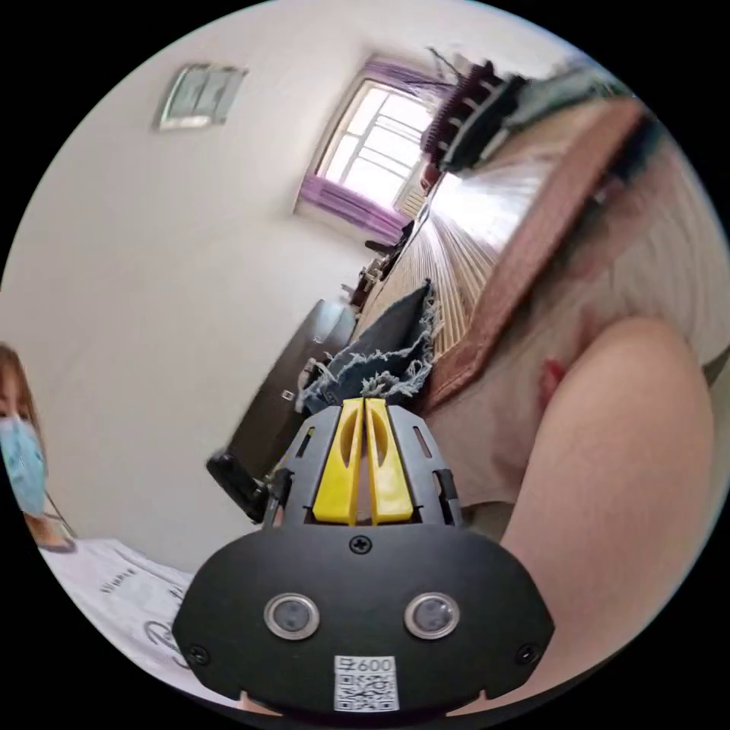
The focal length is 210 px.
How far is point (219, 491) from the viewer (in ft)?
5.68

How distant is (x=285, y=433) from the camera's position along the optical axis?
2162mm
